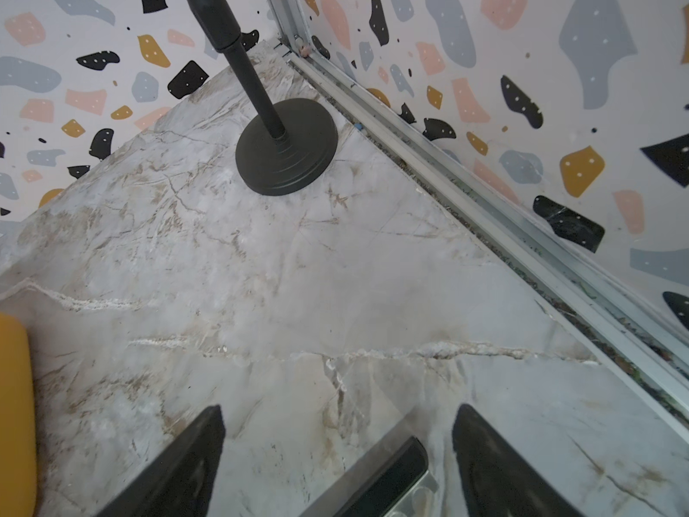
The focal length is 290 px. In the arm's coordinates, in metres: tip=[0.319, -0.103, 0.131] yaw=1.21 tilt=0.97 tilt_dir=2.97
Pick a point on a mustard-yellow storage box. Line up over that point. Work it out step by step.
Mustard-yellow storage box: at (1, 413)
Spot straight below the gripper: (386, 420)
Offset right in the image: about -0.307 m
Offset up in the image: about 0.002 m
Image right, in the arm's axes = (cos(yaw), sin(yaw)) = (cos(1.21), sin(1.21)) = (0.353, 0.936)
Image up, in the arm's axes = (-sin(yaw), cos(yaw)) = (-0.936, 0.353)
Move = offset right * image right + offset up * image up = -0.307 * (0.353, 0.936) + 0.002 * (-0.936, 0.353) = (-0.110, -0.287) m
New position = tip + move = (0.319, -0.103) + (-0.110, -0.287) = (0.209, -0.390) m
Length of the move = sqrt((-0.110)^2 + (-0.287)^2) = 0.307 m
Lined up already (within 0.02 m)? 0.307 >= 0.02, so no
